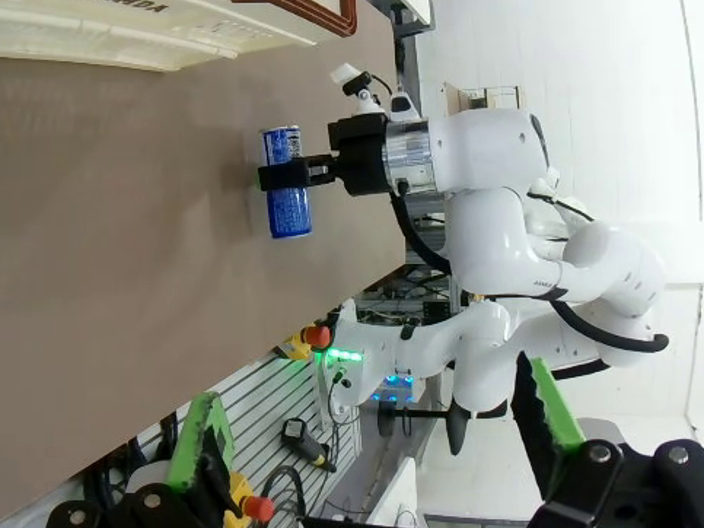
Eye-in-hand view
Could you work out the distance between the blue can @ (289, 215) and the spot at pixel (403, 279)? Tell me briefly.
About 276.0 cm.
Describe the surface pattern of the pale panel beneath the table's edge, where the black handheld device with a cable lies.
It has evenly spaced dark parallel lines or grooves across a pale surface.
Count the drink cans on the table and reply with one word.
One
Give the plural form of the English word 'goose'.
Geese
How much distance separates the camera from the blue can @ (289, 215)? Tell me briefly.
I'd estimate 62.9 cm.
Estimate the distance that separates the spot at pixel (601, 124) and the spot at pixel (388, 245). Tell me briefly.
roughly 359.4 cm
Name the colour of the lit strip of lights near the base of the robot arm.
Bright green
